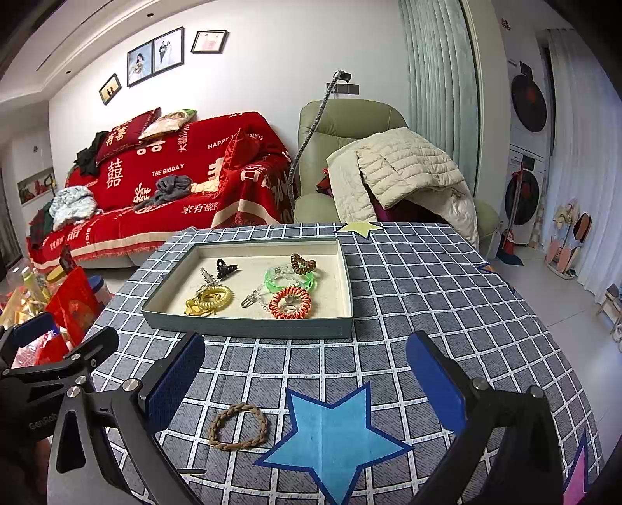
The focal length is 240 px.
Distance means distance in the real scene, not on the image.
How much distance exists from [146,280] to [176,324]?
193 mm

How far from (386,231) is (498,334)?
0.353 metres

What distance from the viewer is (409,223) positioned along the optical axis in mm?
572

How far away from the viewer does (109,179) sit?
1.519 m

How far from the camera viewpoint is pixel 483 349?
9.04 inches

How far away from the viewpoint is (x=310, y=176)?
1202 mm

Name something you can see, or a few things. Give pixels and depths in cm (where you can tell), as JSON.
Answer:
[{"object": "counter", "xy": [447, 295], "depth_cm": 32.6}, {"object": "braided hair tie", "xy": [238, 426]}, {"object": "tray", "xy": [249, 328], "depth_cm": 27.4}]

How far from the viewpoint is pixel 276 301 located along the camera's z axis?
12.47 inches

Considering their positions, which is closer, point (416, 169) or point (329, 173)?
point (416, 169)

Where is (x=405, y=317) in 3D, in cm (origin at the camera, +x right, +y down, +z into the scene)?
(13.7, 7.0, 29.8)

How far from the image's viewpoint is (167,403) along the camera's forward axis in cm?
6.3

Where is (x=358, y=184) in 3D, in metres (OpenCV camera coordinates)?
(0.186, -0.278, 0.772)

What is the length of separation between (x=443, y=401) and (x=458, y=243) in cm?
52.8

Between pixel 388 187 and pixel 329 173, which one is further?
pixel 329 173

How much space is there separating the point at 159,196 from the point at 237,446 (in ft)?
5.052

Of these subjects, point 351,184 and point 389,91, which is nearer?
point 351,184

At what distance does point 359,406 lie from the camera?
0.199m

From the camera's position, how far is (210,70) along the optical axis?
54.41 inches
